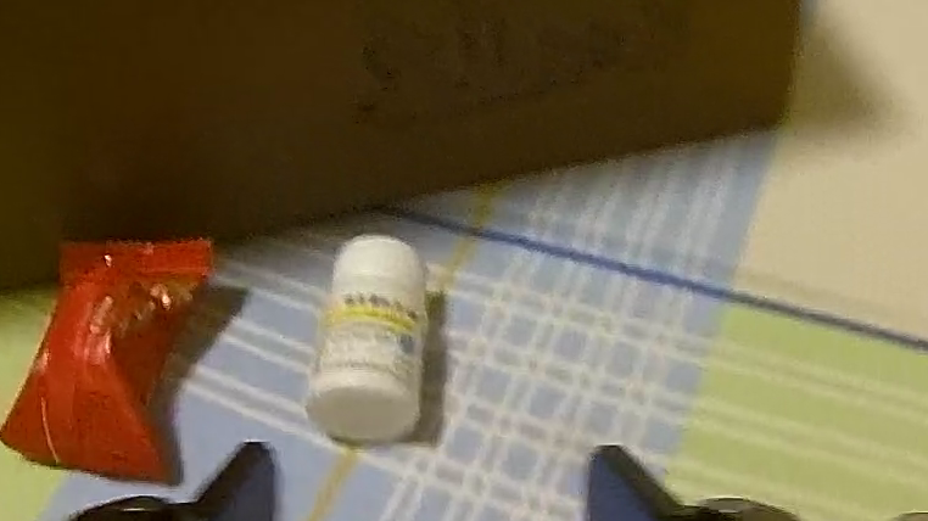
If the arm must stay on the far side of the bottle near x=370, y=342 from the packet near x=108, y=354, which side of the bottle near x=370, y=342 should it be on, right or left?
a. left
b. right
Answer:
b.
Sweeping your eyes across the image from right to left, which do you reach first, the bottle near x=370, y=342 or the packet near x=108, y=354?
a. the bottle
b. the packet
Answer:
a.
